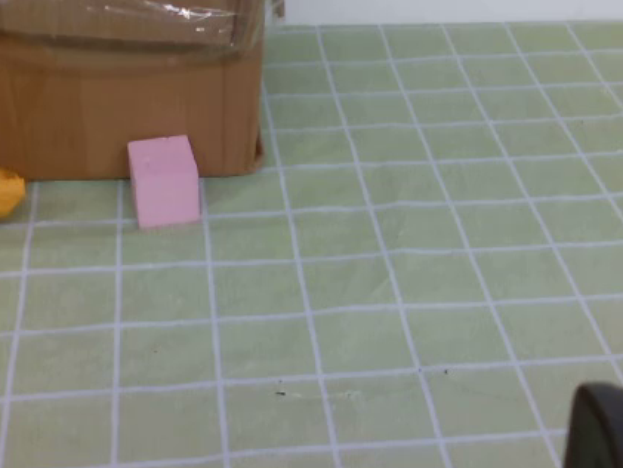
the spot at pixel (x=14, y=197) depth (m)	0.475
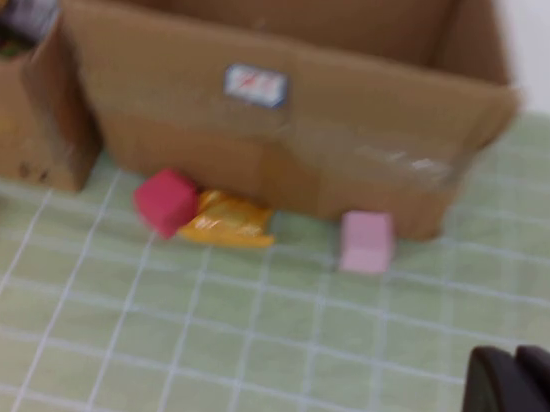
the spot at pixel (x=148, y=244) depth (m)	0.503
